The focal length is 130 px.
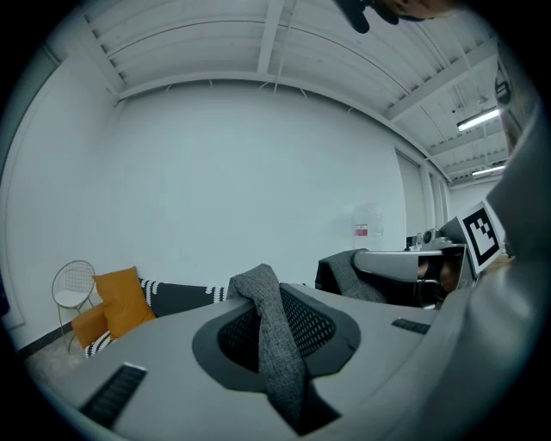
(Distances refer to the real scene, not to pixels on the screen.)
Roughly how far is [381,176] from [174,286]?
2582 millimetres

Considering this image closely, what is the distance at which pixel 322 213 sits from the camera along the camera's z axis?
1.176 meters

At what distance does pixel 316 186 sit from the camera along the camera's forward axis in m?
1.182

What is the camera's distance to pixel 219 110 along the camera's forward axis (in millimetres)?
1032

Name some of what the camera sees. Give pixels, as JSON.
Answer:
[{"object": "grey woven strap", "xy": [266, 301]}]

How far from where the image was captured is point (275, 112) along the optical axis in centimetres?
115.8

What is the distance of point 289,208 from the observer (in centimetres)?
111.2

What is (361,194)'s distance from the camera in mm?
1298

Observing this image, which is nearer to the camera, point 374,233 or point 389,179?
point 374,233

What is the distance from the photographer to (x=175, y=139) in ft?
3.023

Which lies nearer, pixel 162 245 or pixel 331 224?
pixel 162 245

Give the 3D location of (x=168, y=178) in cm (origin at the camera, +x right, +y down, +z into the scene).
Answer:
(-92.6, -36.3, 89.9)

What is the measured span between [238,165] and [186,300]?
1.182 metres

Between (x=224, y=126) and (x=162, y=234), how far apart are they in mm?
1125

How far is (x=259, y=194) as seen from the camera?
3.499 feet

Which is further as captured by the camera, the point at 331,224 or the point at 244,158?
the point at 331,224

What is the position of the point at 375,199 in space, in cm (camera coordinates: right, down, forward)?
(121.1, -26.2, 134.5)

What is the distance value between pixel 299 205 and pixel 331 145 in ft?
2.695
